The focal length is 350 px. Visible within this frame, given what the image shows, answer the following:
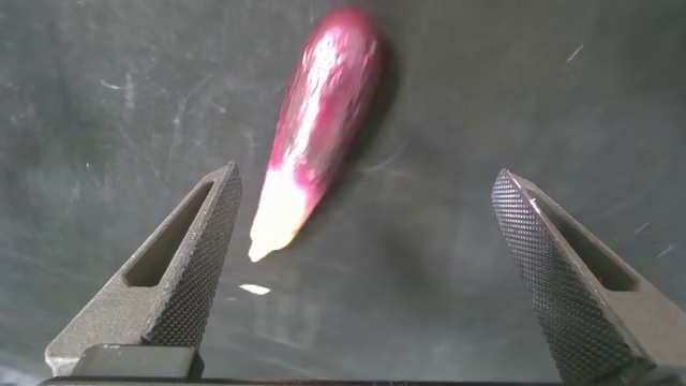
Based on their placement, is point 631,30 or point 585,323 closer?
point 585,323

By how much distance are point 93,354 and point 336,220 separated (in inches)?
6.88

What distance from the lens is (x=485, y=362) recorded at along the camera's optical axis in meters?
0.236

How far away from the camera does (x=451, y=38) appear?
7.38 inches

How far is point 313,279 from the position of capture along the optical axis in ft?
0.820

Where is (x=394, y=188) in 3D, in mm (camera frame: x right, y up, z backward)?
(34, 5, -218)

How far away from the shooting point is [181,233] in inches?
3.82

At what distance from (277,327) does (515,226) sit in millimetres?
210

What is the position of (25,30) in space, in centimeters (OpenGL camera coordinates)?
(-22.2, 11.7, -24.3)

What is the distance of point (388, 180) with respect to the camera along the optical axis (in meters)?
0.218

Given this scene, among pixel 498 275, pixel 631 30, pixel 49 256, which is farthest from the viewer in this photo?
pixel 49 256

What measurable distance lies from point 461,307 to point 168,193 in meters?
0.222

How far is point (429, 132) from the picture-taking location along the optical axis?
0.205 m

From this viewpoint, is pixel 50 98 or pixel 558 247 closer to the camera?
pixel 558 247

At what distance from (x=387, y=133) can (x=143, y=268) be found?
0.515 ft

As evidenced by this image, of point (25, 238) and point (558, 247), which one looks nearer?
point (558, 247)

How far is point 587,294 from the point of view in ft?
0.257

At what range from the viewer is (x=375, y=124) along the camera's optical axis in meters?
0.210

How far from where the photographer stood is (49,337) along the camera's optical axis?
0.341 metres

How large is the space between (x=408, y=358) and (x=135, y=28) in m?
0.291

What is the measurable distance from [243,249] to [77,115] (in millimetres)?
157

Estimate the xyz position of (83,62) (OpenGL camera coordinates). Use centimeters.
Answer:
(-17.9, 9.3, -24.0)

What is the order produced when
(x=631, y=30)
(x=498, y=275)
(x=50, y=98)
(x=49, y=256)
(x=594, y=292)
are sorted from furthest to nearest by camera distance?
(x=49, y=256) > (x=50, y=98) > (x=498, y=275) > (x=631, y=30) > (x=594, y=292)
